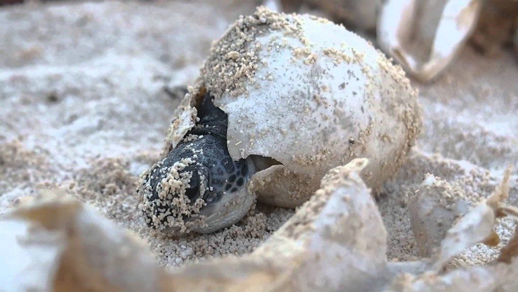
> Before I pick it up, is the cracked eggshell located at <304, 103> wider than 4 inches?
no
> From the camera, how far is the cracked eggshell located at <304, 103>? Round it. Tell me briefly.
5 inches or so.
